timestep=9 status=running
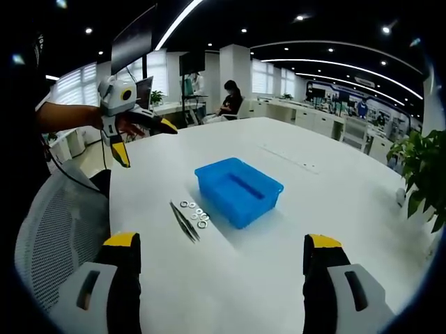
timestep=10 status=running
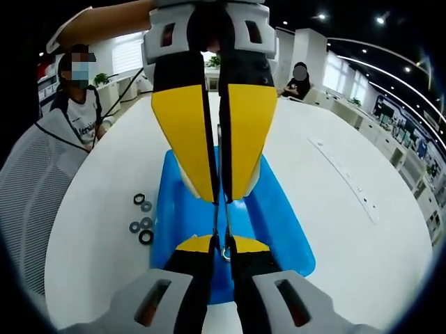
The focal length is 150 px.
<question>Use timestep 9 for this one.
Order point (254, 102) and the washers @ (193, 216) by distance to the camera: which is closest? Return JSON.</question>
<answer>{"value": "washers @ (193, 216)"}</answer>
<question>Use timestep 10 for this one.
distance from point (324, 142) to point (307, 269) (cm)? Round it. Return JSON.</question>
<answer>{"value_cm": 40}</answer>
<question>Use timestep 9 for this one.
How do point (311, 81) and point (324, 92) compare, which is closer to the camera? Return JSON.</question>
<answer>{"value": "point (324, 92)"}</answer>
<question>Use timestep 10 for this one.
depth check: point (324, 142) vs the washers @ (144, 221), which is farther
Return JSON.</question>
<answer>{"value": "point (324, 142)"}</answer>
